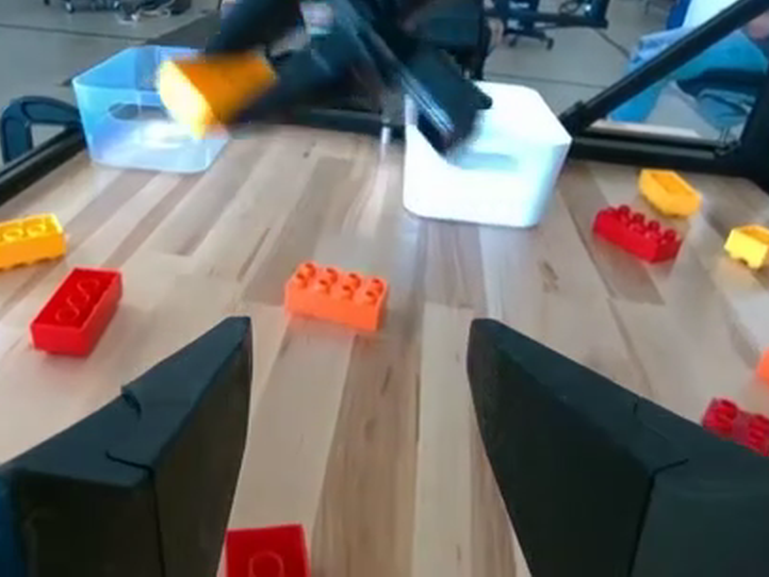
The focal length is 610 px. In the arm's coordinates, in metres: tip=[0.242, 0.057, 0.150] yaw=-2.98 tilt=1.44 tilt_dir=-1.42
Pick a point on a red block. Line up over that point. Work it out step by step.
Red block: at (70, 323)
Spot straight below the gripper: below the picture
Offset right in the picture ≈ -0.147 m
Offset up in the picture ≈ 0.203 m
Picture right, in the arm's axes = (cos(yaw), sin(yaw)) = (cos(-2.98), sin(-2.98)) = (-0.987, -0.161)
Picture up, in the arm's axes = (-sin(yaw), cos(yaw)) = (0.161, -0.987)
Move = offset right × picture right + offset up × picture up = -0.147 × (-0.987, -0.161) + 0.203 × (0.161, -0.987) = (0.178, -0.177) m
Target = tip + move = (0.242, 0.057) + (0.178, -0.177) = (0.420, -0.120) m
Length of the move = √(0.178² + (-0.177)²) = 0.251 m
Already lined up (within 0.02 m)? 0.251 ≥ 0.02, so no
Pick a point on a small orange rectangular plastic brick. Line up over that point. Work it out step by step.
Small orange rectangular plastic brick: at (334, 295)
Spot straight below the gripper: below the picture
Offset right in the picture ≈ 0.008 m
Offset up in the picture ≈ 0.252 m
Picture right, in the arm's axes = (cos(yaw), sin(yaw)) = (cos(-2.98), sin(-2.98)) = (-0.987, -0.161)
Picture up, in the arm's axes = (-sin(yaw), cos(yaw)) = (0.161, -0.987)
Move = offset right × picture right + offset up × picture up = 0.008 × (-0.987, -0.161) + 0.252 × (0.161, -0.987) = (0.033, -0.250) m
Target = tip + move = (0.242, 0.057) + (0.033, -0.250) = (0.275, -0.193) m
Length of the move = √(0.033² + (-0.250)²) = 0.252 m
Already lined up (within 0.02 m)? 0.252 ≥ 0.02, so no
